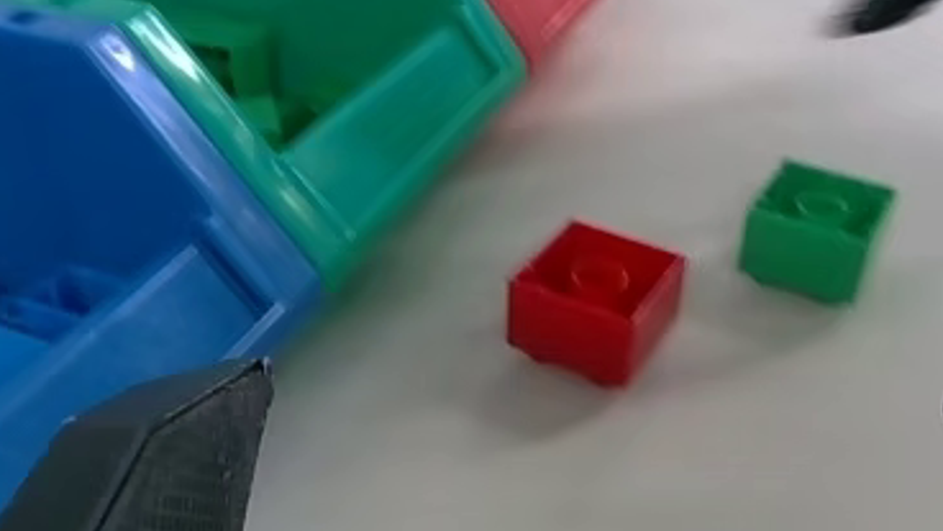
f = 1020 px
Suppose a haze effect is added that grows stronger toward the bottom of the picture; which of the red block located at (595, 301) or the green block located at (816, 219) looks hazier?

the red block

In this frame rotated by 180 degrees, is the red block located at (595, 301) to the left or right of the green block located at (816, 219)?

right

If you removed whichever of the red block located at (595, 301) or the green block located at (816, 219) is further right in the image, which would remain?

the red block

